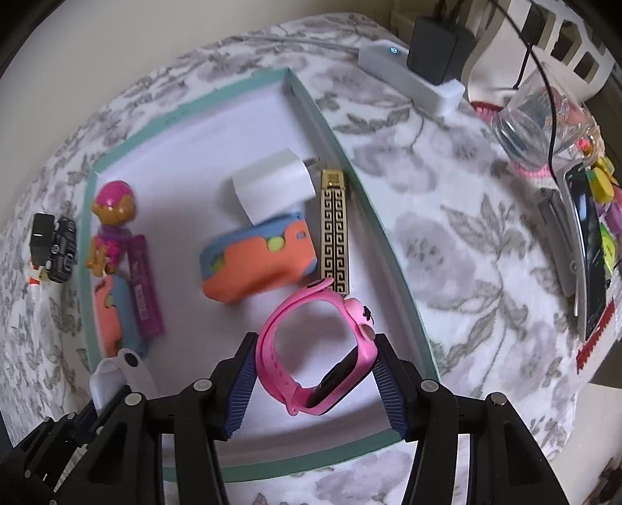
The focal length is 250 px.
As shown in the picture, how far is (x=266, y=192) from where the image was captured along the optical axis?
13.5 centimetres

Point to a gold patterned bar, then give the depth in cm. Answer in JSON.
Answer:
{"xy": [335, 231], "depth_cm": 14.0}

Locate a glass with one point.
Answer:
[537,126]

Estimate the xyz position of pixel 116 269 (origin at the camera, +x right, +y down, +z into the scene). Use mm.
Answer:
(-154, 10, 150)

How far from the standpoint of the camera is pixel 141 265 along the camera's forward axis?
154mm

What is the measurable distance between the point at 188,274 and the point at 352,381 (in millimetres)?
129

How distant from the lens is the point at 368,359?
3.68 inches

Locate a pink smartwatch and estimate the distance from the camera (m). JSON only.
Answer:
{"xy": [321, 343], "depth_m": 0.141}

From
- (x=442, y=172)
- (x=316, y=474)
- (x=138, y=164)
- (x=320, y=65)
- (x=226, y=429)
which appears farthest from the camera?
(x=320, y=65)

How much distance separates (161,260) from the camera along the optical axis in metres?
0.165

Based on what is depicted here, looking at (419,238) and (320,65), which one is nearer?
(419,238)

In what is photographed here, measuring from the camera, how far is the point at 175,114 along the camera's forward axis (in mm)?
182

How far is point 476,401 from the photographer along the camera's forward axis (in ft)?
0.202

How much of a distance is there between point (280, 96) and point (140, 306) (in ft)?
0.720

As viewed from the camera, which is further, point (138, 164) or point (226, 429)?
point (138, 164)

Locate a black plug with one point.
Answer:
(431, 51)

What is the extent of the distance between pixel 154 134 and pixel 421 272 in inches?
10.40

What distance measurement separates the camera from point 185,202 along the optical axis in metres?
0.177

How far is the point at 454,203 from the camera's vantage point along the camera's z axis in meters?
0.163

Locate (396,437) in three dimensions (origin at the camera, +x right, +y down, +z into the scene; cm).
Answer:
(4.6, 9.8, 9.9)

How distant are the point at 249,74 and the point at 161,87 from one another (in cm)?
14.2
